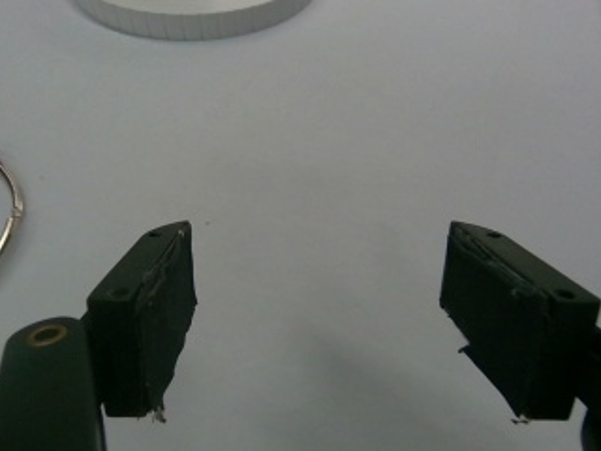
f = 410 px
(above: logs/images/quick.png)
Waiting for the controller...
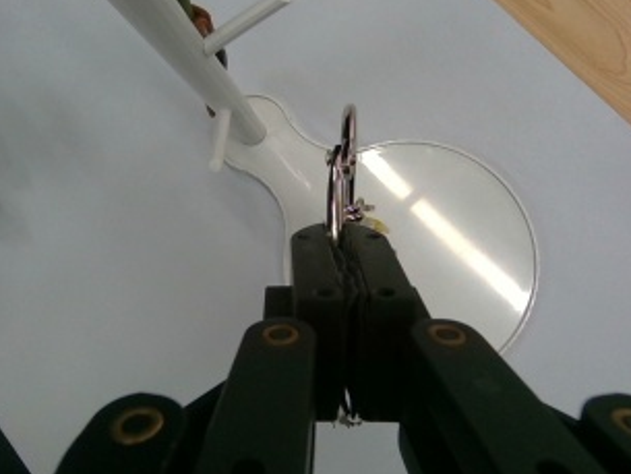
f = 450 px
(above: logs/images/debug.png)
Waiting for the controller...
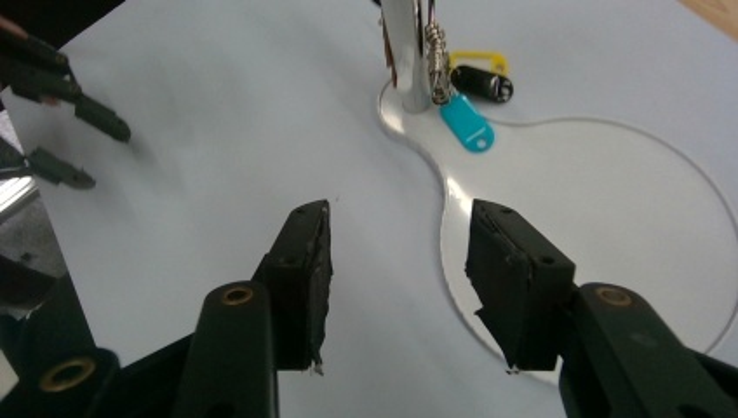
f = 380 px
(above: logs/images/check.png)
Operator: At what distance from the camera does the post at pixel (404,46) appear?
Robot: Roughly 8.2 inches
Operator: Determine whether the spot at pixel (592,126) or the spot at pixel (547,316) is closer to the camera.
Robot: The spot at pixel (547,316)
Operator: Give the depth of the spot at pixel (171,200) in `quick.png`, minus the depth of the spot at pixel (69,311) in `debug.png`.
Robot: -7.2 inches
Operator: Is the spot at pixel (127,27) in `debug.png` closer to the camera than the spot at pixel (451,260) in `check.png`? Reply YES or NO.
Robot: NO
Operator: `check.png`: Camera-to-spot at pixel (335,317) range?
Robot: Roughly 10.4 inches
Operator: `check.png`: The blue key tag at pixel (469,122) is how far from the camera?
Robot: Roughly 10.4 inches
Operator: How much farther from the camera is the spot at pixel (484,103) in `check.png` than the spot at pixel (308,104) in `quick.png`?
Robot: 2.7 inches
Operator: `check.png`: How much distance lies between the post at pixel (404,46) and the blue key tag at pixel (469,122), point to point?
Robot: Roughly 3.2 inches
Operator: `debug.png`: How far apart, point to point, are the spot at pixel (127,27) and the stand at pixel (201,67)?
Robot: Roughly 8.0 inches
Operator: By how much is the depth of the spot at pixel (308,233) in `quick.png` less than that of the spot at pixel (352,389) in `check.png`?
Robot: 3.3 inches
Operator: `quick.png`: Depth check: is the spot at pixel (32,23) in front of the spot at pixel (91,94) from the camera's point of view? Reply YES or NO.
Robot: NO
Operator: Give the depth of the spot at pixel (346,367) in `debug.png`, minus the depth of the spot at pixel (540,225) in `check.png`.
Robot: -6.1 inches
